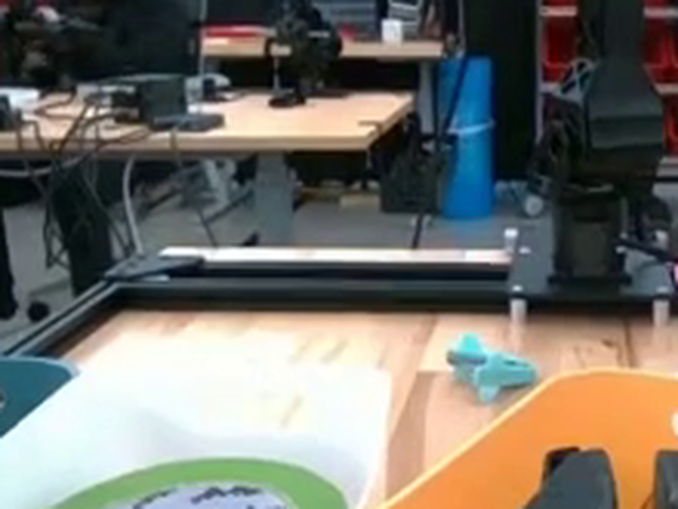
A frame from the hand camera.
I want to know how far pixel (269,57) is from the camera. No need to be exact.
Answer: ~2661 millimeters
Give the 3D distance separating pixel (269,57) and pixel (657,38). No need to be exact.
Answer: ~2089 millimeters
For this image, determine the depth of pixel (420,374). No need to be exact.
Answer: ~647 millimeters
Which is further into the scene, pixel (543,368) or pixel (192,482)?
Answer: Pixel (543,368)
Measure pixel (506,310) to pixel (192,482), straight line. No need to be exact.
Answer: ~399 millimeters
